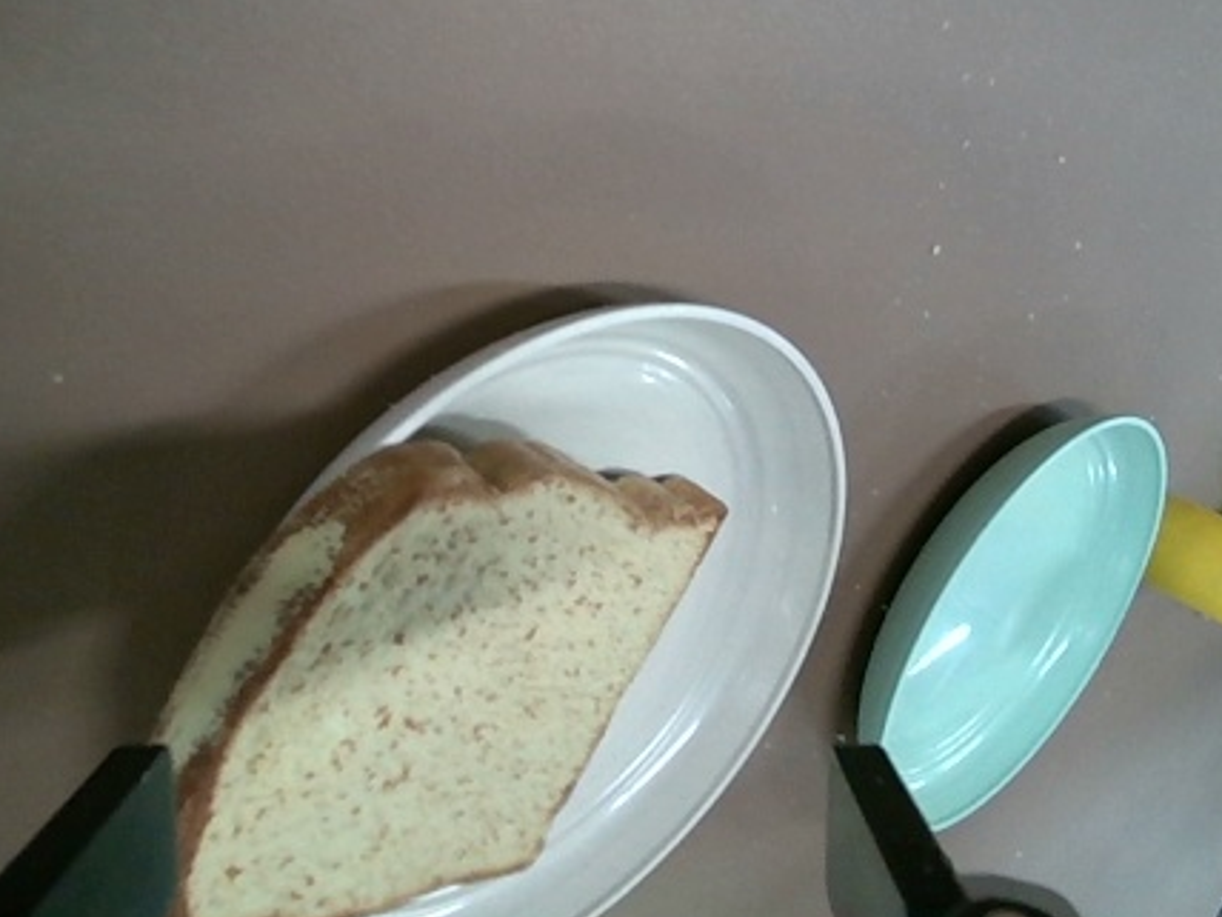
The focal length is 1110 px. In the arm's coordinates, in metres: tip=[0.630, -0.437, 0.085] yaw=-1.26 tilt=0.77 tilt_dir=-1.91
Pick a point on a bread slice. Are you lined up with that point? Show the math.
Bread slice: pixel (441, 698)
Where the gripper would land, going straight down: (339, 582)
Gap right in the picture: about 0.020 m
Gap up in the picture: about -0.046 m
Picture right, in the arm's axes = (cos(yaw), sin(yaw)) = (cos(-1.26), sin(-1.26)) = (0.306, -0.952)
Picture up, in the arm's axes = (-sin(yaw), cos(yaw)) = (0.952, 0.306)
Move = gap right * picture right + gap up * picture up = 0.020 * (0.306, -0.952) + (-0.046) * (0.952, 0.306) = (-0.038, -0.033) m
Goal = tip + move = (0.630, -0.437) + (-0.038, -0.033) = (0.592, -0.470) m
Length of the move = sqrt((-0.038)^2 + (-0.033)^2) = 0.050 m
Lined up (within 0.02 m)? 0.050 >= 0.02, so no
